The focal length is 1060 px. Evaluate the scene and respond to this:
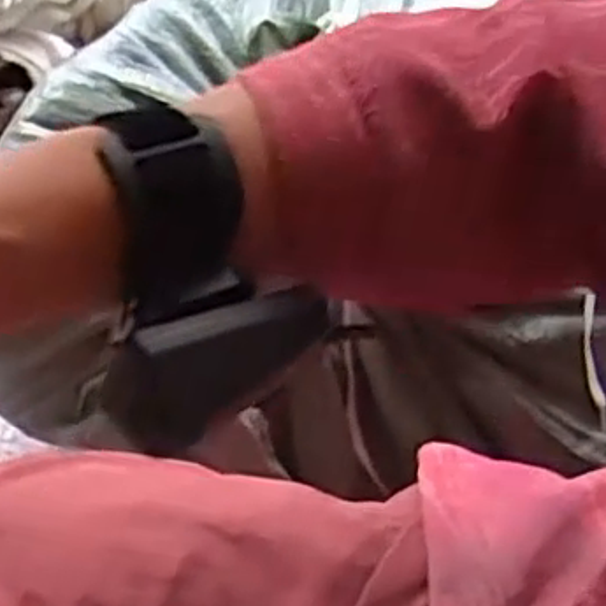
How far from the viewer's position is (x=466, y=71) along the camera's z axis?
325mm

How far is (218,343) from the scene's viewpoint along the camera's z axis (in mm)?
297

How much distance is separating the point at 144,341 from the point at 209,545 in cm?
18.3

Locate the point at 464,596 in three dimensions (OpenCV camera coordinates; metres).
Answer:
(0.064, 0.116, 0.413)

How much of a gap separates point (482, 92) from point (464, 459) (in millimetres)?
232

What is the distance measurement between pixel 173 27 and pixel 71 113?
10.6 cm

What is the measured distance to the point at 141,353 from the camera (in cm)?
28.4

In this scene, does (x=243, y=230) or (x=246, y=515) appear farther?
(x=246, y=515)

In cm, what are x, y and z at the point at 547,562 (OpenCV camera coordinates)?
(10.1, 10.7, 43.0)

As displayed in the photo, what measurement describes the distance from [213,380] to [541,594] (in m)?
0.191

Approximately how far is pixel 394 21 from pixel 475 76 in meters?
0.036

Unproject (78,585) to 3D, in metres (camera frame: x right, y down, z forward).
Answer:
(-0.092, 0.117, 0.439)

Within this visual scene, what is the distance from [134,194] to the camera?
288mm

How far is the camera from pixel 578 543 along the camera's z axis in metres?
0.440

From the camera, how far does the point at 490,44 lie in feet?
1.081

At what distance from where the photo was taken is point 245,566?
0.437 metres

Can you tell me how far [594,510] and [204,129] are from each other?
0.865 ft

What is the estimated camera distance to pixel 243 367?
0.307 meters

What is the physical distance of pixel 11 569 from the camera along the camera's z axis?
0.445 meters
